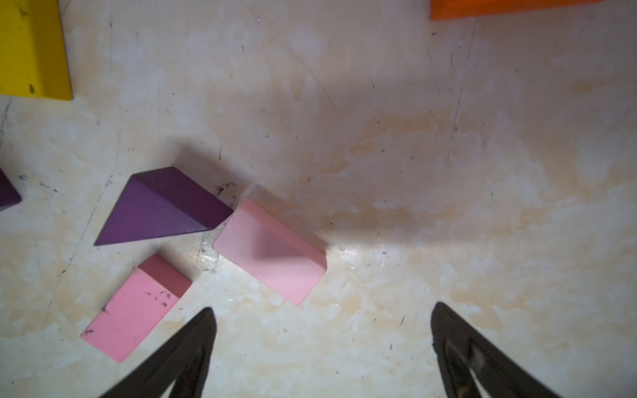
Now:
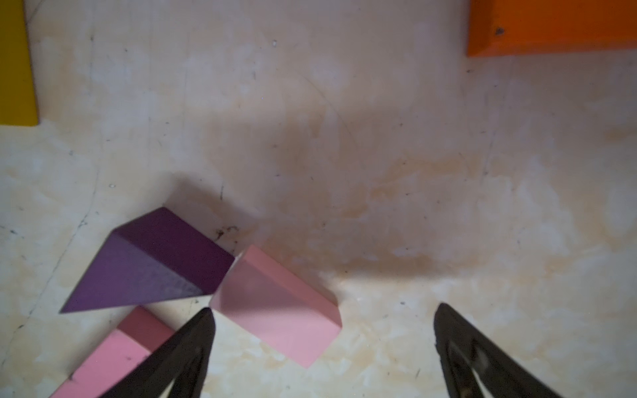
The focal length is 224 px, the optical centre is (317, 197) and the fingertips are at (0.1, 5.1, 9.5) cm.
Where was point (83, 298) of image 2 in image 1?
[110, 233]
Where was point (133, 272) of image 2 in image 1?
[149, 211]
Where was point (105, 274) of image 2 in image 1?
[127, 213]
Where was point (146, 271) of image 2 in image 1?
[159, 211]
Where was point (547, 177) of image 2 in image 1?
[516, 131]
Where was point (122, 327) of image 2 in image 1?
[143, 267]
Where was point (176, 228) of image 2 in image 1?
[184, 183]
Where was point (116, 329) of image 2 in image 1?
[138, 268]
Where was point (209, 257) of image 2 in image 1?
[211, 207]
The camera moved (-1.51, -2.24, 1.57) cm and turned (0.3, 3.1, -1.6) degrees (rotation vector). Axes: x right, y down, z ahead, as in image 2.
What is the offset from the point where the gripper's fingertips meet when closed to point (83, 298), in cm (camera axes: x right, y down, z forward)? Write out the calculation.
Match in image 1: (110, 233)
Lens distortion: small
Corrected for the turn = (110, 233) rotated by (-0.3, -3.1, 1.6) degrees = (85, 230)
Disparity in y = 230 - 298 = -68 px
Pixels from centre = 230 - 197 = 33 px
Depth = (focal length * move down - pixels from centre * move ahead) / disparity = (224 * (-2.24) - 33 * 1.57) / (-68) = (-501.76 - 51.81) / (-68) = -553.57 / (-68) = 8.1 cm
Right of the camera ~ -8.5 cm
Down from the camera ~ 3.5 cm
From the fingertips = (right, down, depth) - fingertips = (-8.5, 3.5, 8.1) - (0.1, 5.1, 9.5) = (-8.6, -1.6, -1.4) cm
Would closing now pinch that exact spot? no
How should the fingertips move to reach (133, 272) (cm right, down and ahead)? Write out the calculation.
Match in image 1: (149, 211)
Lens distortion: small
Corrected for the turn = (149, 211) rotated by (-0.3, -3.1, 1.6) degrees = (129, 208)
Disparity in y = 208 - 272 = -64 px
Pixels from centre = 208 - 197 = 11 px
Depth = (focal length * move down - pixels from centre * move ahead) / disparity = (224 * (-2.24) - 11 * 1.57) / (-64) = (-501.76 - 17.27) / (-64) = -519.03 / (-64) = 8.1 cm
Right of the camera = (x - centre x) * depth / focal length = (133 - 317) * 8.1 / 224 = -6.7 cm
Down from the camera = (y - centre y) * depth / focal length = (272 - 197) * 8.1 / 224 = 2.7 cm
From the fingertips = (right, down, depth) - fingertips = (-6.7, 2.7, 8.1) - (0.1, 5.1, 9.5) = (-6.8, -2.4, -1.4) cm
Would closing now pinch that exact spot? no
